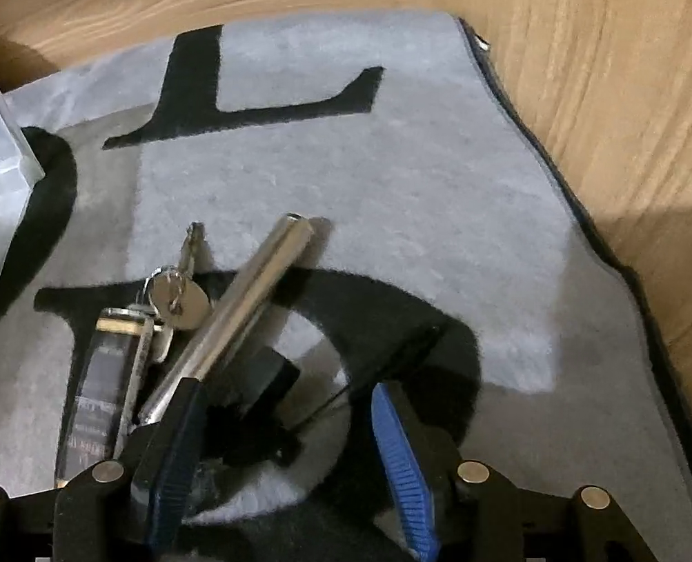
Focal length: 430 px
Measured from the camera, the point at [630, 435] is 123 mm away.
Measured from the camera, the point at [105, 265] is 170 mm away.
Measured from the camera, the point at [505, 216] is 181 mm away.
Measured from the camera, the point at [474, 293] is 159 mm away.
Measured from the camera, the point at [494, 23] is 218 mm away.
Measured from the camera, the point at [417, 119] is 221 mm away.
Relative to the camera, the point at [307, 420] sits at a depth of 133 mm.
